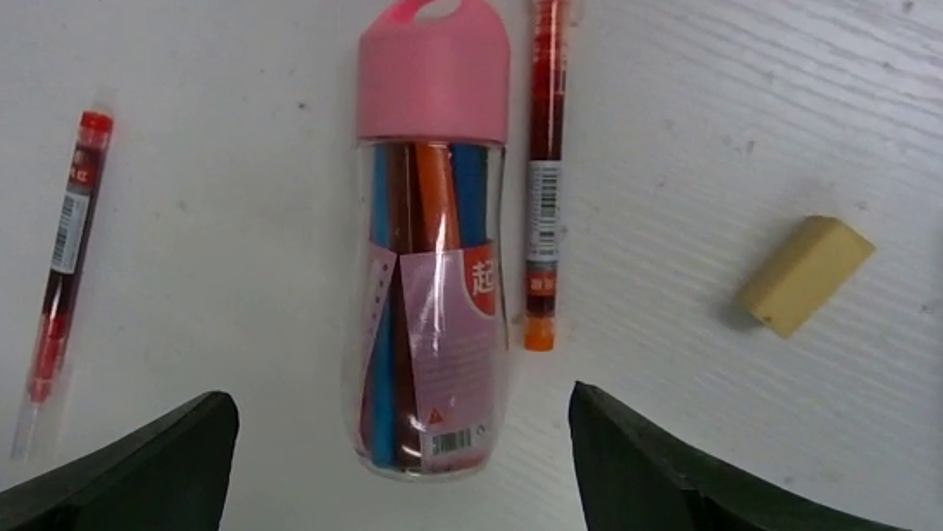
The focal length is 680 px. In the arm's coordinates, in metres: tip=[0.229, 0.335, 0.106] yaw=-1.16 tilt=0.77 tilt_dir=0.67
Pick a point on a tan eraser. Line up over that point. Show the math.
Tan eraser: at (826, 250)
Going straight down, the gripper lands at: (442, 364)
Offset right in the image: about 0.100 m
Offset up in the image: about 0.032 m
Image right, in the arm's axes = (cos(yaw), sin(yaw)) = (cos(-1.16), sin(-1.16)) = (0.399, -0.917)
Image up, in the arm's axes = (-sin(yaw), cos(yaw)) = (0.917, 0.399)
Move = offset right * image right + offset up * image up = 0.100 * (0.399, -0.917) + 0.032 * (0.917, 0.399) = (0.069, -0.079) m
New position = tip + move = (0.229, 0.335) + (0.069, -0.079) = (0.298, 0.256) m
Length of the move = sqrt(0.069^2 + (-0.079)^2) = 0.105 m
Lined up already (within 0.02 m)? 0.105 >= 0.02, so no
